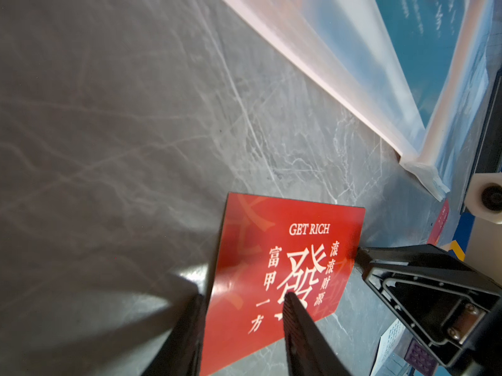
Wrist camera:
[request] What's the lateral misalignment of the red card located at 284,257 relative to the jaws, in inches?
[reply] right by 0.9
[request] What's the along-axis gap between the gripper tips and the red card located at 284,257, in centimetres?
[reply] 3.2
